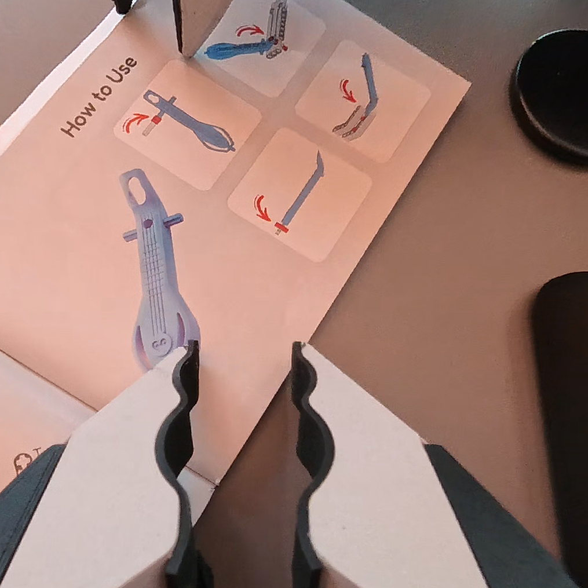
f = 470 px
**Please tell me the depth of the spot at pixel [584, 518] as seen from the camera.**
15.4 centimetres

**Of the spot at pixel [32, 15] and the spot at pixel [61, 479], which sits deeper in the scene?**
the spot at pixel [32, 15]

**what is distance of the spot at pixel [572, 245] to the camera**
20.7 centimetres

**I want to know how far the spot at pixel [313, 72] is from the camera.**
21.0 centimetres

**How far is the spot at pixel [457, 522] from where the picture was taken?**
7.3 centimetres

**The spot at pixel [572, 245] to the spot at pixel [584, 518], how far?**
10.5 centimetres

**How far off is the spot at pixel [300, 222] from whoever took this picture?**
18.4 centimetres

